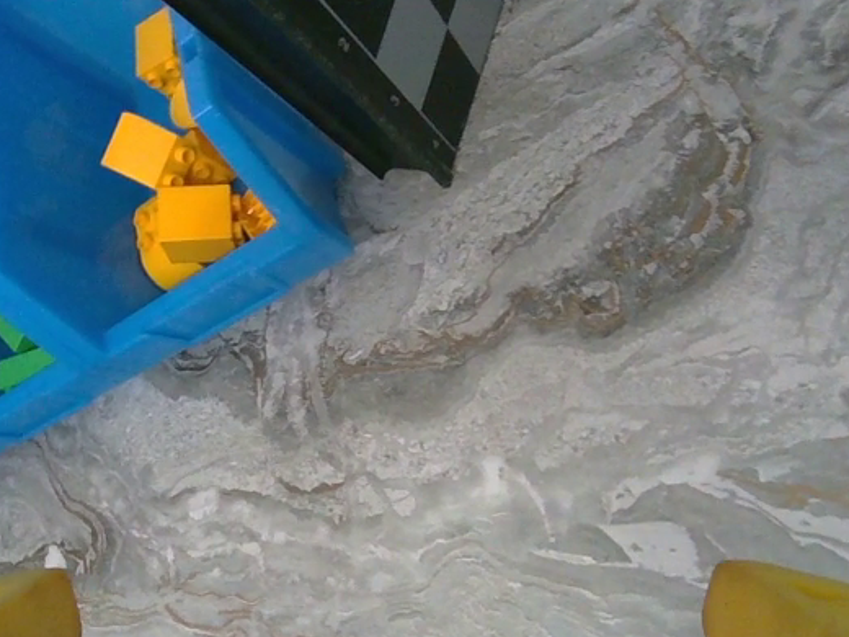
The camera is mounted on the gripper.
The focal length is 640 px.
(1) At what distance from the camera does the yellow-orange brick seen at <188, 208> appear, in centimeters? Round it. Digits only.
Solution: 34
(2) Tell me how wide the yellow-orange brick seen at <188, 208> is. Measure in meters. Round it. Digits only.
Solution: 0.04
